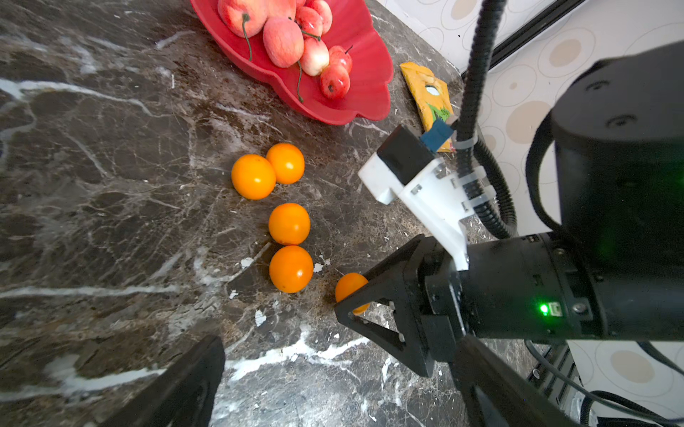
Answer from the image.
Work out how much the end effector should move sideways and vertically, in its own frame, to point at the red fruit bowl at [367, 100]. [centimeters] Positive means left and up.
(-3.5, 7.1)
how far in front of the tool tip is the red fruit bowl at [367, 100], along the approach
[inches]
10.0
